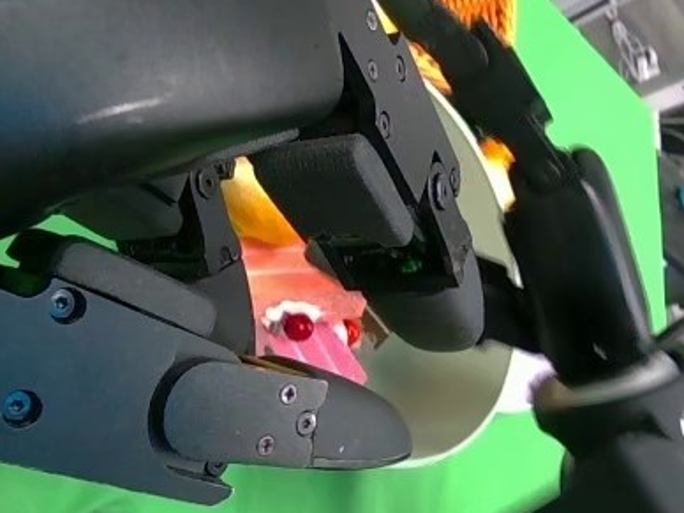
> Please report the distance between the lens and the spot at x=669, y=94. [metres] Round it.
1.45 m or so.
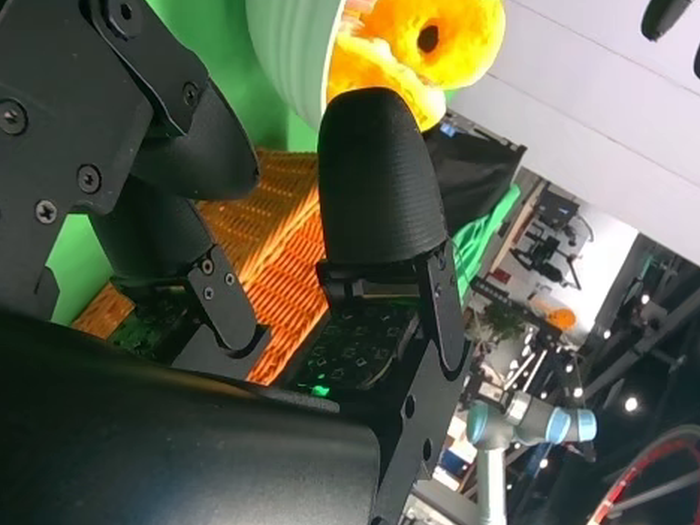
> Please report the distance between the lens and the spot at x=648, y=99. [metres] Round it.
2.41 m or so.
